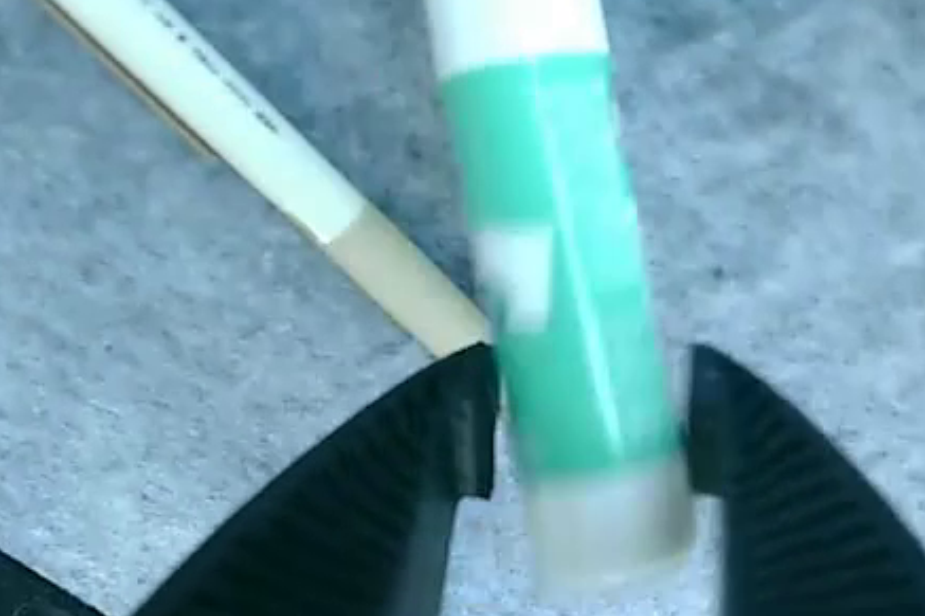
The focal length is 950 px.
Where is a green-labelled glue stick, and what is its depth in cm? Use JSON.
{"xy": [574, 386], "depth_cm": 11.2}
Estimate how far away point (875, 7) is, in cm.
12.7
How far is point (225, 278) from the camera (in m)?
0.170
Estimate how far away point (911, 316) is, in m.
0.160
